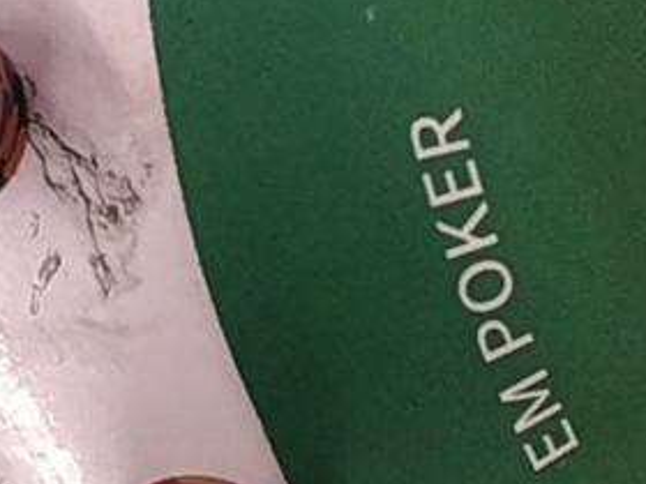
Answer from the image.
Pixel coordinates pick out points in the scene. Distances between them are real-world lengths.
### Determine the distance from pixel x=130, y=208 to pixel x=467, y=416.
0.074 meters.

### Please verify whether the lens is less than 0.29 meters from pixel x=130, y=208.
Yep.

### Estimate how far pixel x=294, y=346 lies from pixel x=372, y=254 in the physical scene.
0.022 meters.

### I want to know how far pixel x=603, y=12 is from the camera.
0.147 meters.

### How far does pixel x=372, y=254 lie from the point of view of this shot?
0.145 meters.

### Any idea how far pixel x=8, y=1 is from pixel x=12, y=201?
0.039 meters.

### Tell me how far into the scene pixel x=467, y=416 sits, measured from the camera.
0.148 meters.

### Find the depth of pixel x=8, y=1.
0.140 meters.

